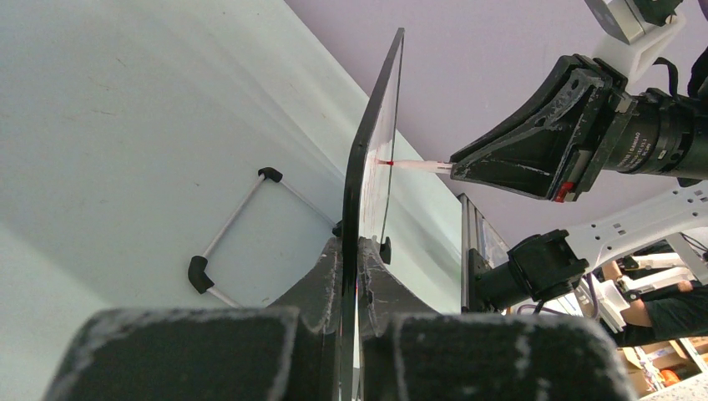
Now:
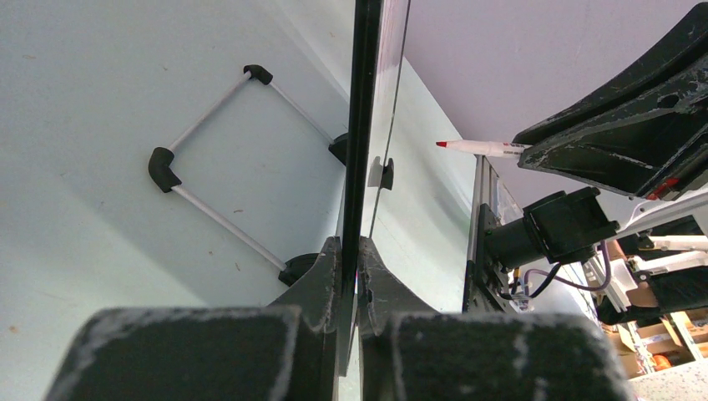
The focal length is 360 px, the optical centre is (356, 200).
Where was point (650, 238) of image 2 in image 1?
[634, 258]
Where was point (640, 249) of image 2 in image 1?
[626, 269]
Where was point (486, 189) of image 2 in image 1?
[473, 233]
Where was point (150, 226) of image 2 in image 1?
hidden
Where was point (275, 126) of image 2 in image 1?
[285, 216]
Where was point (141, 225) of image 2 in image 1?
hidden
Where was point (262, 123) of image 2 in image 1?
[275, 215]
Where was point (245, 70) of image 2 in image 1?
[260, 173]
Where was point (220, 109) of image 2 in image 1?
[240, 210]
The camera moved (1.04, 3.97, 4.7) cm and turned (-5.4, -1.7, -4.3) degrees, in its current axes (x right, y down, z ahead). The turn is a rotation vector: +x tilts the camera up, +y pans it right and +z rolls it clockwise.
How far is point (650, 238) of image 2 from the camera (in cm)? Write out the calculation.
In image 1: (634, 258)
Lens distortion: small
Without the rotation = (634, 258) rotated by (5.4, 1.7, 4.3) degrees = (644, 246)
Parallax in y = 246 - 238 = 8 px, too small to triangulate
Depth: about 153.8 cm
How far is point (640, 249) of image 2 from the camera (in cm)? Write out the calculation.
In image 1: (626, 269)
Lens distortion: small
Without the rotation = (626, 269) rotated by (5.4, 1.7, 4.3) degrees = (634, 256)
Parallax in y = 256 - 249 = 7 px, too small to triangulate
Depth: about 156.2 cm
